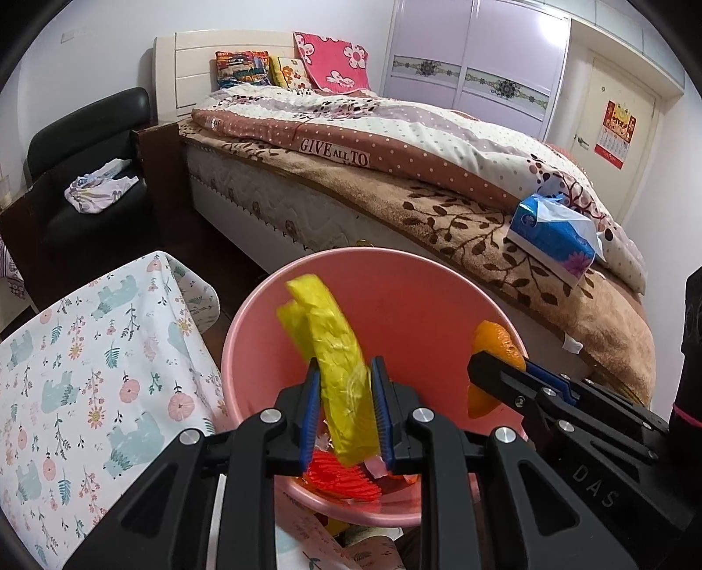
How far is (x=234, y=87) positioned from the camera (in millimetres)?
985

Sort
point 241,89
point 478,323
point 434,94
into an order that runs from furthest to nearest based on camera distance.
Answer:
point 434,94, point 241,89, point 478,323

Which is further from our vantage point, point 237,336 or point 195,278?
point 195,278

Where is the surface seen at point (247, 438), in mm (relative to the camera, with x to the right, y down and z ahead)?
(-30, 41, 67)

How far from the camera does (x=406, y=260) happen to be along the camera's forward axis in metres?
0.249

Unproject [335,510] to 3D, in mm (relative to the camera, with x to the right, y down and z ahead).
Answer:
(-6, 101, 99)

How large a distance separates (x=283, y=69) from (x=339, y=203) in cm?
160.4

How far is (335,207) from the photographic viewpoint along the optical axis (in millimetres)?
497

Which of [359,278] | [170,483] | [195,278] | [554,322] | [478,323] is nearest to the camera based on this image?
[170,483]

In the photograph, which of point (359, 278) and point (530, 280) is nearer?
point (359, 278)

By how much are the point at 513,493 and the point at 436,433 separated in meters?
0.030

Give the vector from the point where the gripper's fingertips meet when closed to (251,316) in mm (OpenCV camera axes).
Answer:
(-69, -22, 52)

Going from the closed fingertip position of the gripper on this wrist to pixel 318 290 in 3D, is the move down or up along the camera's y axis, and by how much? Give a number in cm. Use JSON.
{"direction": "up", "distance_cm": 3.8}

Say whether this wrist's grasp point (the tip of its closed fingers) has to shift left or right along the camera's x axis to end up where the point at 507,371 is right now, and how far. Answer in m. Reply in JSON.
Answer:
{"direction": "right", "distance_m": 0.077}

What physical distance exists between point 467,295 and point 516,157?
0.323 m

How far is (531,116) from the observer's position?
1519 millimetres

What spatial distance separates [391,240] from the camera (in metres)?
0.448

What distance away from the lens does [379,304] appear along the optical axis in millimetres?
280

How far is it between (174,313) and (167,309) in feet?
0.103

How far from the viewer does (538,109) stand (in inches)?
56.41

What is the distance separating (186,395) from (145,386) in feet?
0.139

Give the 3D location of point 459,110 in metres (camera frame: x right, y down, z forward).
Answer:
(1.043, -1.777, 1.957)

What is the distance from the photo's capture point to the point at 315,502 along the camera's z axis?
0.328ft

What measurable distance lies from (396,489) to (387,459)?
0.234 m

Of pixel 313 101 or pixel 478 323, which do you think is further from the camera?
pixel 313 101

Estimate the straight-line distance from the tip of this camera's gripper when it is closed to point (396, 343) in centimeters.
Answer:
18.4

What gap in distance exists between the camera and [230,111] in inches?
27.99
